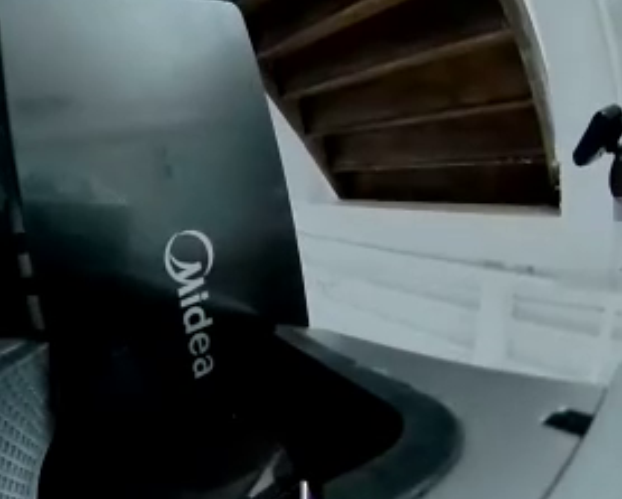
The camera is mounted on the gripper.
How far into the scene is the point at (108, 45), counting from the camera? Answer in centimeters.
About 7.3 centimeters.
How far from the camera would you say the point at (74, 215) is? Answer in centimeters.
About 7.2 centimeters.
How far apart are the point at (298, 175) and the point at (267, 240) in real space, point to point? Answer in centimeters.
About 196.1 centimeters.
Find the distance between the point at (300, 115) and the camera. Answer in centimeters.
About 186.5 centimeters.
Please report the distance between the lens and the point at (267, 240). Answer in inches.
About 4.4 inches.
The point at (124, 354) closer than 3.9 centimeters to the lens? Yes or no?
No.
